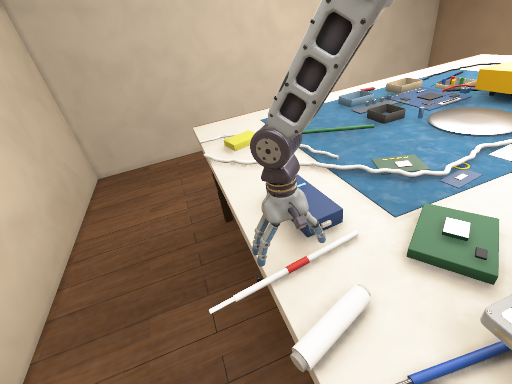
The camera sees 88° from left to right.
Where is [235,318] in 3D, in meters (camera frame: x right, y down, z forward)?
(-0.107, 0.663, 1.382)

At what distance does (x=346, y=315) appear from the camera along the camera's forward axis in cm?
49.0

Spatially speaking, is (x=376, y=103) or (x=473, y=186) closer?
(x=473, y=186)

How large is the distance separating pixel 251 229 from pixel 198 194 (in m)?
1.78

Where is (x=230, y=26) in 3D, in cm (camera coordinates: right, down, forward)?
(-27.4, -177.6, 283.1)

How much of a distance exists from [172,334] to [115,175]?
7.736 feet

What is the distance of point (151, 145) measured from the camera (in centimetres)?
314.2

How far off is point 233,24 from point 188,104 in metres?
0.98

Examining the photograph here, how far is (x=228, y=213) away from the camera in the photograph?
203.0 centimetres

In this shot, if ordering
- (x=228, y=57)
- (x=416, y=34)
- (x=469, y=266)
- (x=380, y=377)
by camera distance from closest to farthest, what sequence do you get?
(x=380, y=377)
(x=469, y=266)
(x=228, y=57)
(x=416, y=34)

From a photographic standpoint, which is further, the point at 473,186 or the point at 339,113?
the point at 339,113

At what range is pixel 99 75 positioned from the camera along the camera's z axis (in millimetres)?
2652

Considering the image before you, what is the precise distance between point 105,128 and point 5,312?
2097 millimetres

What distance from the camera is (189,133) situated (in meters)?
3.22

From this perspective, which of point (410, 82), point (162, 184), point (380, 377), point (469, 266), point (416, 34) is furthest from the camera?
point (416, 34)

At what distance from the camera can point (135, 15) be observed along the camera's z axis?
2525mm

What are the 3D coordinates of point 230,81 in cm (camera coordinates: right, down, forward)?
(-29.9, -129.7, 309.6)

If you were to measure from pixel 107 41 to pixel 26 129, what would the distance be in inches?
46.19

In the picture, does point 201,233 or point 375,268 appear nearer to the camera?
point 375,268

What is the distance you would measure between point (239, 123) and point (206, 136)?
24.0 centimetres

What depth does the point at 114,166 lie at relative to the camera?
311.4 centimetres

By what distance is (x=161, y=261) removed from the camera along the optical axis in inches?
71.49

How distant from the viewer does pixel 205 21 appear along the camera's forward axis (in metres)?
2.73
